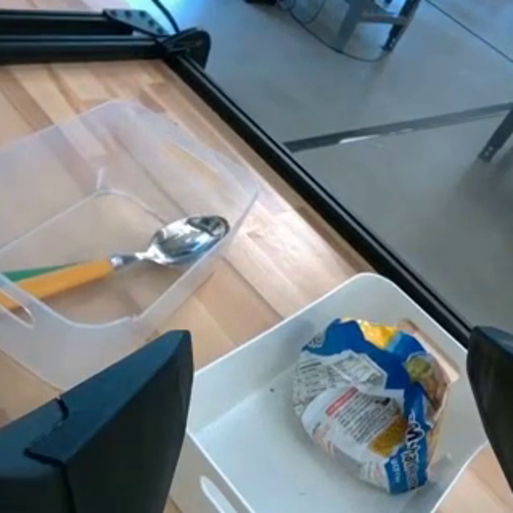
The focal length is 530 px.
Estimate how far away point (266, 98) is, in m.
2.543
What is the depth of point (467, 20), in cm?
451.1
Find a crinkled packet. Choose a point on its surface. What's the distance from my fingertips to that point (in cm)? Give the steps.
Where the fingertips would meet: pixel (344, 358), depth ≈ 10.9 cm
Crinkled packet: pixel (367, 402), depth ≈ 31.1 cm
Ahead = object depth - fingertip depth = 31.1 - 10.9 = 20.2 cm
Right of the fingertips ≈ 3.4 cm
Down from the fingertips ≈ 6.1 cm
Distance = sqrt(ahead^2 + right^2 + down^2) = sqrt(20.2^2 + 3.4^2 + 6.1^2) = 21.4 cm
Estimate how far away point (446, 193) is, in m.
2.545
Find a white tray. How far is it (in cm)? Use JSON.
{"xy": [269, 460], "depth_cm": 33.9}
